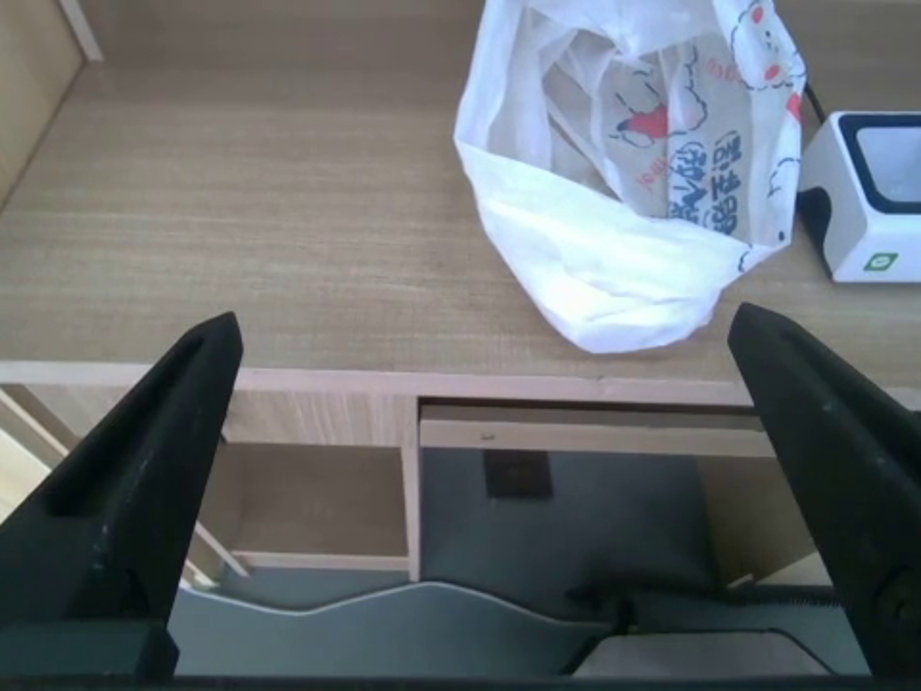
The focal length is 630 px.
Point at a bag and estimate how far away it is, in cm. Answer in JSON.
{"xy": [636, 173], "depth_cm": 49.8}
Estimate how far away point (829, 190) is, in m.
0.447
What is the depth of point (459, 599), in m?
1.001
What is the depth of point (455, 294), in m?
0.435
